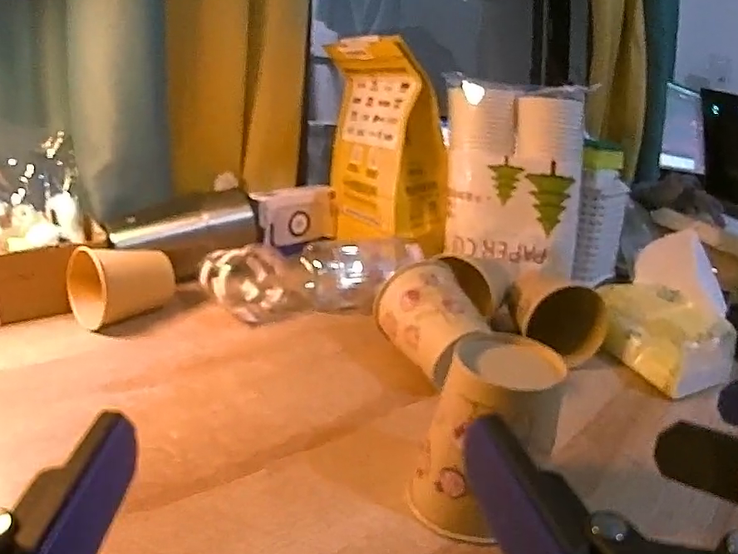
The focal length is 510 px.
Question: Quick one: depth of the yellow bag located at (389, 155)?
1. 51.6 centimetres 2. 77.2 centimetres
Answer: 1.

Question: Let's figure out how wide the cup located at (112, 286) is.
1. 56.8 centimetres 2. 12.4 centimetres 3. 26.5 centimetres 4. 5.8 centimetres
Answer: 4.

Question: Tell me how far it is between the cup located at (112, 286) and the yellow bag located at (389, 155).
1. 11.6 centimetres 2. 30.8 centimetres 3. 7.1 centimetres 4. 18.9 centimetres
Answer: 2.

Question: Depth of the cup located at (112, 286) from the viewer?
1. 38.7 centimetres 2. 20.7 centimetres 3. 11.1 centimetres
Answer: 1.

